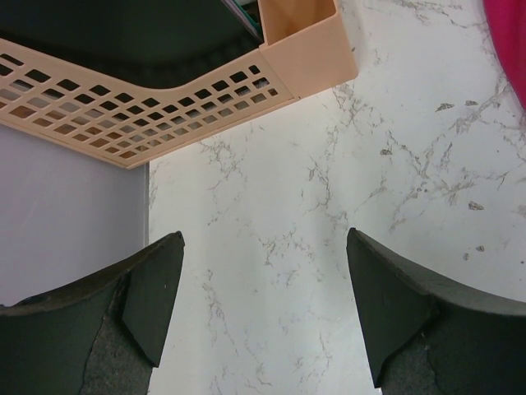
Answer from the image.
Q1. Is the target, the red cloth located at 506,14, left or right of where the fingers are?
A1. Looks like right.

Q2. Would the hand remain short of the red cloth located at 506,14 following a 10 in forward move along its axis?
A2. no

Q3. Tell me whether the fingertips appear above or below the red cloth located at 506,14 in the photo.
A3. In the photo, the fingertips are below the red cloth located at 506,14.

